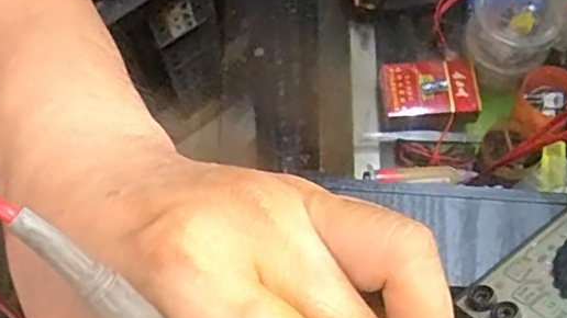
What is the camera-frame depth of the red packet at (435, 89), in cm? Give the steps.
Edges: (380, 93), (478, 86)
Real size across the view: about 9.0 cm
Apparent size = sqrt((478 - 380)^2 + (93 - 86)^2) = 98 px
Focal length: about 660 px
Distance = focal length * real size / apparent size = 660 * 9.0 / 98 = 60.6 cm
